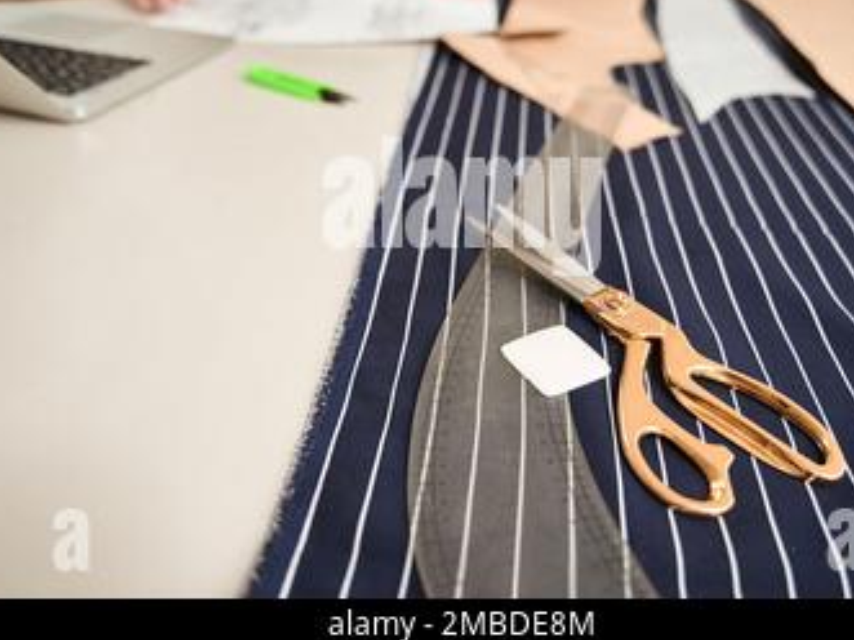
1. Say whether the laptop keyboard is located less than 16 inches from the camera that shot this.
No.
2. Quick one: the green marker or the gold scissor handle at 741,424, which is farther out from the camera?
green marker
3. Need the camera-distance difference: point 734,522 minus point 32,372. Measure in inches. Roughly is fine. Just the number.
-3
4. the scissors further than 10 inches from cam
Yes.
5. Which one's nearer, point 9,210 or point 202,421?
point 202,421
